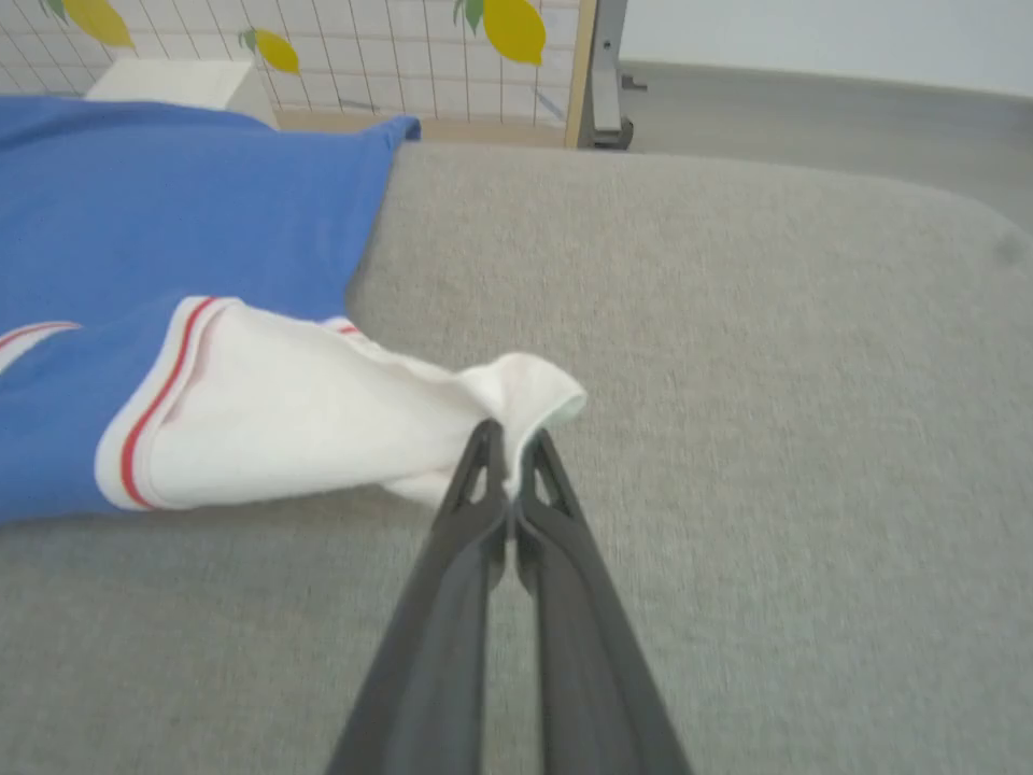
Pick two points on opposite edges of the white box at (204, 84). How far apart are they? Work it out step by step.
Real span ≈ 23.6 cm
Endpoints: (107, 70), (265, 93)
Apparent span = √((265 − 107)² + (93 − 70)²) = 160 px
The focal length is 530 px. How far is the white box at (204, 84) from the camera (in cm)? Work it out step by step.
Distance = focal length × real span / apparent span = 530 × 23.6 / 160 = 78.2 cm
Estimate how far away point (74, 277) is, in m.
0.242
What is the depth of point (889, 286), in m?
0.261
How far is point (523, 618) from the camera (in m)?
0.170
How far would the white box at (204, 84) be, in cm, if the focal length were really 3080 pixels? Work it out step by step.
Distance = focal length × real span / apparent span = 3080 × 23.6 / 160 = 454.3 cm
